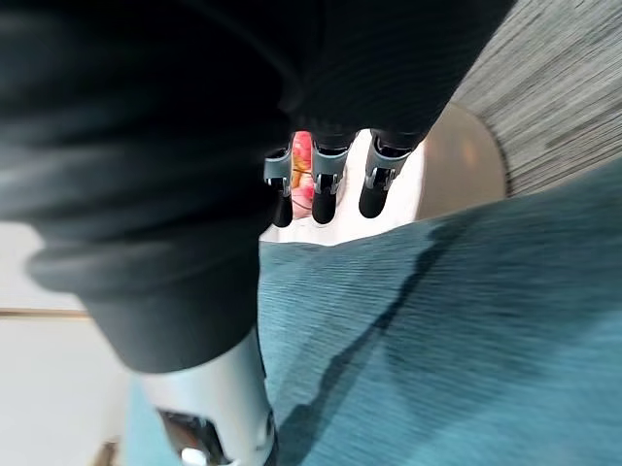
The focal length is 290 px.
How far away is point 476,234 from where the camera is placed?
4.63 inches

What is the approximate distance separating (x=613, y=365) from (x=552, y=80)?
681 millimetres

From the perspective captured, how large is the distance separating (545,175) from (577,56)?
206 millimetres

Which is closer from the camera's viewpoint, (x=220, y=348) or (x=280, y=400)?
(x=220, y=348)

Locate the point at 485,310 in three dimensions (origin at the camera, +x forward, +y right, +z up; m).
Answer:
(0.097, 0.060, -0.022)

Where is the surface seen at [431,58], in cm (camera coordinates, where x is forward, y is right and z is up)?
(6.4, 2.8, 4.1)

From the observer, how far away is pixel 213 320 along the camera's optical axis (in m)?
0.063

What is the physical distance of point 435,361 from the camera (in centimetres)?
10.2

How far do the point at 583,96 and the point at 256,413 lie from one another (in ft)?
2.288

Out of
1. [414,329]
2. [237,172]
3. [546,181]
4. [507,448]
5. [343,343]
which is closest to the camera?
[237,172]

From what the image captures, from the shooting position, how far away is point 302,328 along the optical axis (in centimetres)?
15.9

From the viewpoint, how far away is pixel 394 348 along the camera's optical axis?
117 mm

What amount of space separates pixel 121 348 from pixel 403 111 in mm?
90

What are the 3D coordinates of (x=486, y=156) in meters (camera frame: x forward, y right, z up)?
(0.564, 0.350, 0.170)

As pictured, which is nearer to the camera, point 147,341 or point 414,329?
point 147,341

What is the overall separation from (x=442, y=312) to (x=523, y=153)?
2.043ft

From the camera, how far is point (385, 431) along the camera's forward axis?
10.6cm

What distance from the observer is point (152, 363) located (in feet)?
0.209

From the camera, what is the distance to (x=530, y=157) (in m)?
0.554

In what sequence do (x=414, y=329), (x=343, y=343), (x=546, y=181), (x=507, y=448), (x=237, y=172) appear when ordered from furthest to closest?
(x=546, y=181), (x=343, y=343), (x=414, y=329), (x=507, y=448), (x=237, y=172)

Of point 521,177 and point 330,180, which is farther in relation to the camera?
point 521,177

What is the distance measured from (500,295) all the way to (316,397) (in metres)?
0.087

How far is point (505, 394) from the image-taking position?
8.3cm
